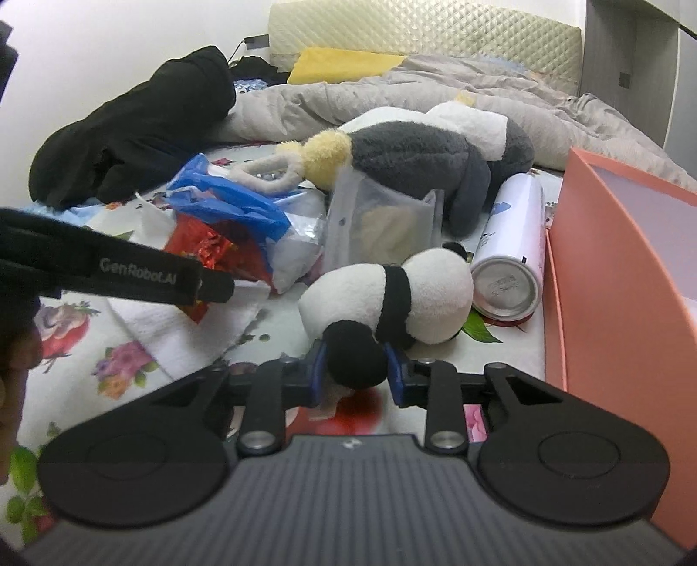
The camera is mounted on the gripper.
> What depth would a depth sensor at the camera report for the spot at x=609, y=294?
11.9 cm.
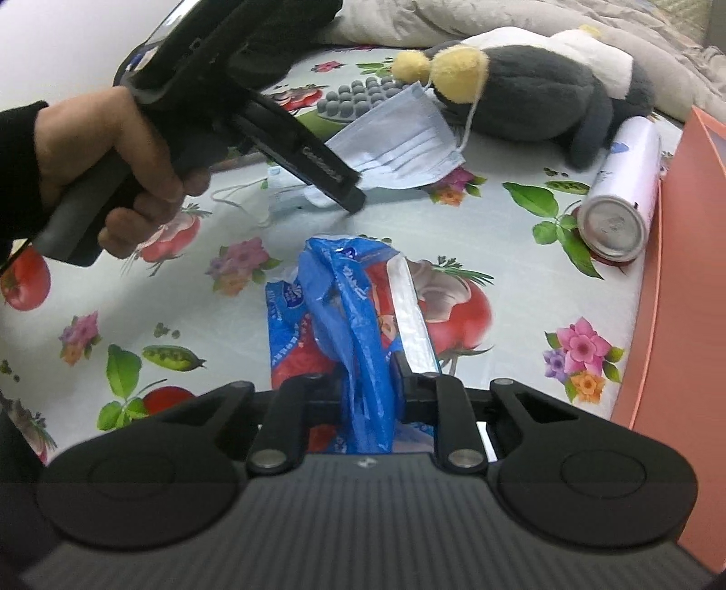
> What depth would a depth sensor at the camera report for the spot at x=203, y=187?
18.6 cm.
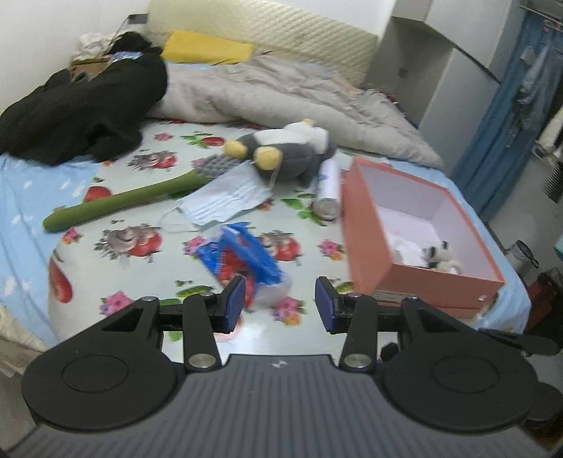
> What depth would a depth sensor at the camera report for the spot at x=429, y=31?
135.6 cm.
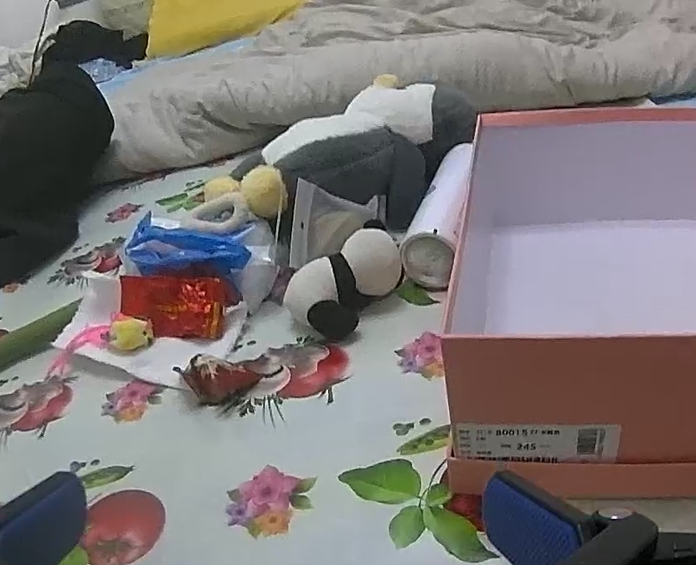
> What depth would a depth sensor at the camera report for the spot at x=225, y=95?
88.2 cm.
